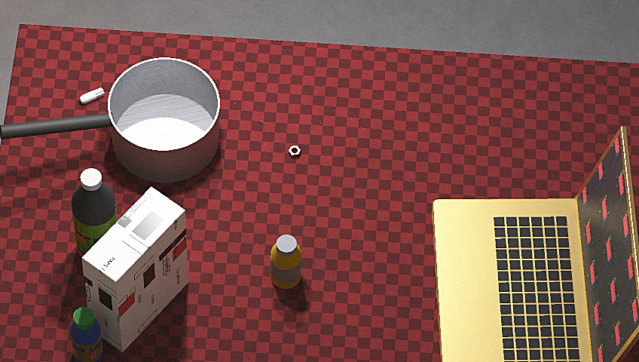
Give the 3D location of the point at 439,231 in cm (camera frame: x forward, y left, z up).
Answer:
(357.8, -18.2, -7.6)

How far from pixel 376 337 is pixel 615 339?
358mm

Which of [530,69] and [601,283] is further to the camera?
[530,69]

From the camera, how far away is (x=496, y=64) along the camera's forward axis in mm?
3759

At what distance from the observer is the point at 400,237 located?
3.583 meters

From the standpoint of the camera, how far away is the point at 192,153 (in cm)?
357.6

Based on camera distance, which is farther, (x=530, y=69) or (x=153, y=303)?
(x=530, y=69)

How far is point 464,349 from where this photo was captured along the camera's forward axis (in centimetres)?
347.0

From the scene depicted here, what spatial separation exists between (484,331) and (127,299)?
53.2 cm

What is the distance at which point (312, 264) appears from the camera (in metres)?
3.555

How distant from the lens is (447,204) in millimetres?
3604

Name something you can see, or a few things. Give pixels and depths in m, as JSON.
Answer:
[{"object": "bottle", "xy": [285, 262], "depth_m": 3.473}]

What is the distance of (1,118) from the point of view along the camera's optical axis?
477.5 centimetres

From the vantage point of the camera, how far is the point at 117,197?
360.9 cm

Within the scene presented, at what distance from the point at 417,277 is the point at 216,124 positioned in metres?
0.383

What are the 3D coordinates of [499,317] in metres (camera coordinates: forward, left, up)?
(3.501, -0.266, -0.201)

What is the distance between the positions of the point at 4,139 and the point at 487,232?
0.740 metres
